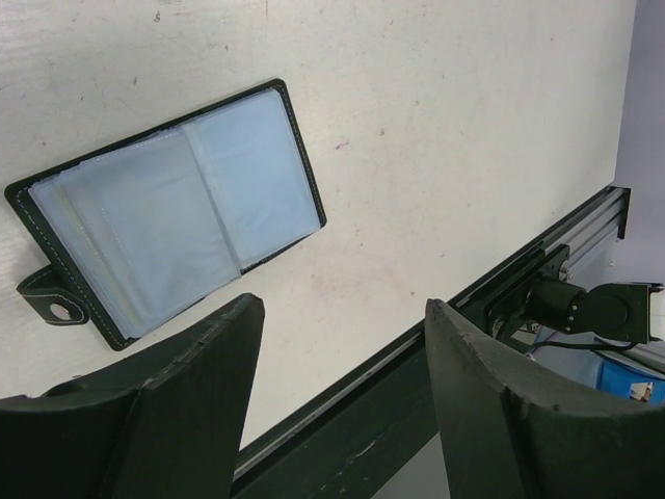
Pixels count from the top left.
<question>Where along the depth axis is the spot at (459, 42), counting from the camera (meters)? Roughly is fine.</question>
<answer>The spot at (459, 42) sits about 0.37 meters away.</answer>
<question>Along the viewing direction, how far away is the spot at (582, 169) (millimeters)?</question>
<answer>The depth is 593 millimeters.</answer>
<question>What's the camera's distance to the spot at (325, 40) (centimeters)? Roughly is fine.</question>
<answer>29 centimeters.</answer>
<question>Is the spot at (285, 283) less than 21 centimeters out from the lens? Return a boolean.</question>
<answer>False</answer>
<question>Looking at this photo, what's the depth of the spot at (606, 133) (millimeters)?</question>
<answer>Estimated at 615 millimeters.</answer>
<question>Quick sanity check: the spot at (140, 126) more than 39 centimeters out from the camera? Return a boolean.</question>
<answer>False</answer>
